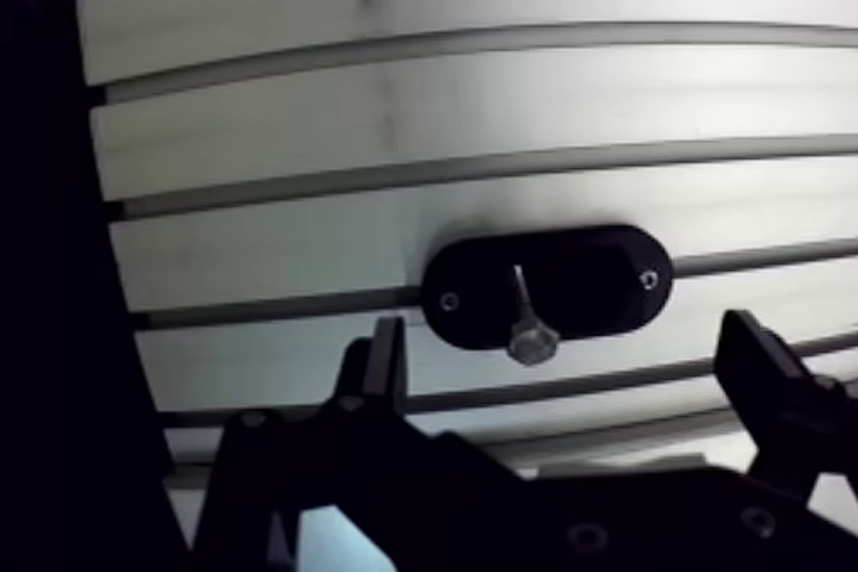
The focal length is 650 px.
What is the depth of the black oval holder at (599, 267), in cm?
26.5
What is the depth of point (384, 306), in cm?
27.1
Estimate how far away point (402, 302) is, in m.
0.271
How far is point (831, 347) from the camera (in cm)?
28.8
